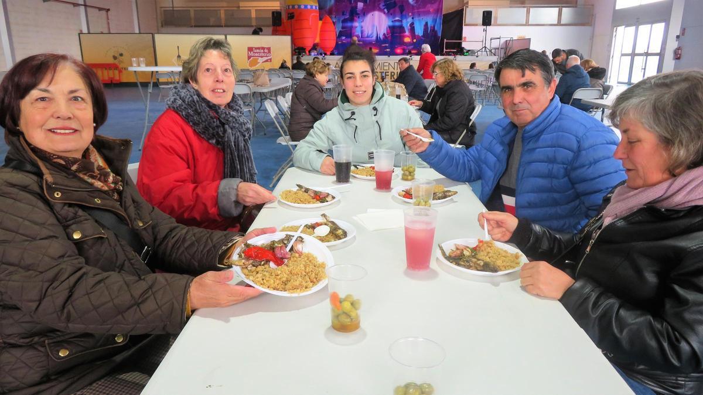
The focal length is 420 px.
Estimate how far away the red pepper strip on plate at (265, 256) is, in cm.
120.5
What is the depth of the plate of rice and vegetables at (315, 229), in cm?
150.1
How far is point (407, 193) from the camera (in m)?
1.939
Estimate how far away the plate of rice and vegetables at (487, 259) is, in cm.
127.0
